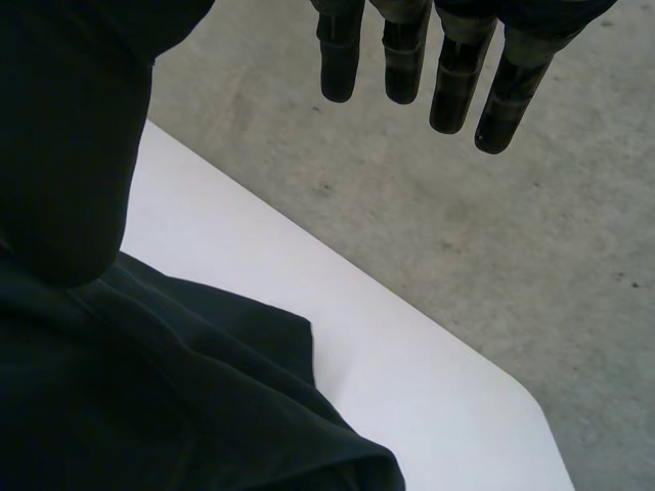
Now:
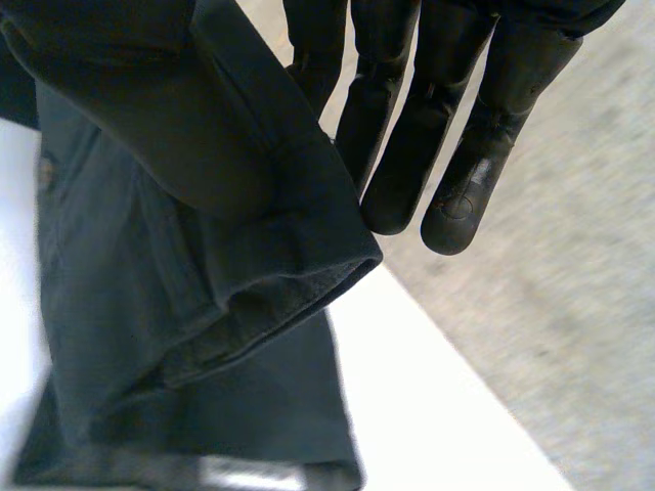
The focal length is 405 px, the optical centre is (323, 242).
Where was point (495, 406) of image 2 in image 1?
[414, 313]
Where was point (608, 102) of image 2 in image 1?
out of view
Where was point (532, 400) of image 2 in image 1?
[448, 296]
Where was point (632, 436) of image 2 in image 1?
[541, 300]
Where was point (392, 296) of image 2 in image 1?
[283, 231]
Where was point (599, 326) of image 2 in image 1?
[490, 204]
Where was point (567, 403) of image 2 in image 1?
[479, 288]
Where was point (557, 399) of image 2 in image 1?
[469, 288]
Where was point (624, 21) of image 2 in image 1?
out of view
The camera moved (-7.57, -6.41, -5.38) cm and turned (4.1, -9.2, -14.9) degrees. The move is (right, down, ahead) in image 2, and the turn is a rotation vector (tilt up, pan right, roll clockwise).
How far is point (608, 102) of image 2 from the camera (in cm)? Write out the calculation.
Match in image 1: out of view, so can't triangulate
Depth ≈ 56.1 cm
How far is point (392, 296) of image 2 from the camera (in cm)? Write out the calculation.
Match in image 1: (283, 231)
Lens distortion: small
Corrected for the turn = (283, 231) rotated by (-4.1, 9.2, 14.9) degrees = (348, 258)
Parallax in x = 348 − 392 = -44 px
Pixels from centre = 348 − 323 = 25 px
Depth = (focal length × move right − pixels from centre × move ahead) ÷ parallax = (405 × (-7.57) − 25 × (-5.38)) ÷ (-44) = (-3065.85 − (-134.5)) ÷ (-44) = -2931.35 ÷ (-44) = 66.6 cm
